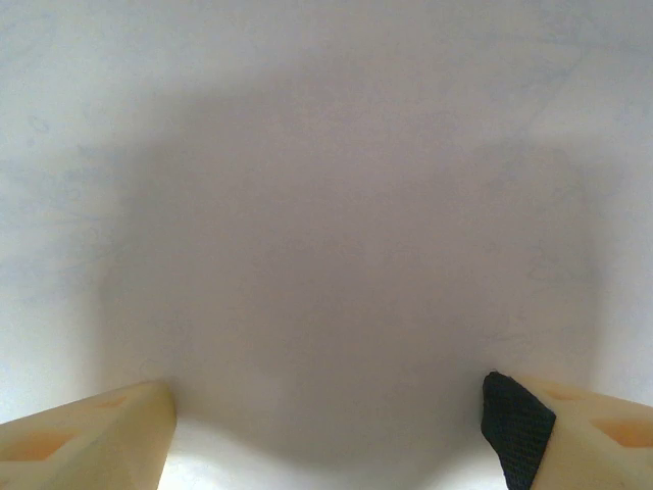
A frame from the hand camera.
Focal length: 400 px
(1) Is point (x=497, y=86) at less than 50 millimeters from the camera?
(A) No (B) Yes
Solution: (A) No
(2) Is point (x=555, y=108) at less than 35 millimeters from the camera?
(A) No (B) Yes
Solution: (A) No
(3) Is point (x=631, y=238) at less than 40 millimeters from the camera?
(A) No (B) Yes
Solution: (A) No
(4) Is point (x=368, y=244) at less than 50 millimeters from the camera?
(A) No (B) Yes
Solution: (A) No
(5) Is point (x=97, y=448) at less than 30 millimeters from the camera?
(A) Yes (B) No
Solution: (B) No
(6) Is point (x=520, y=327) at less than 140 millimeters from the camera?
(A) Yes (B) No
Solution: (A) Yes
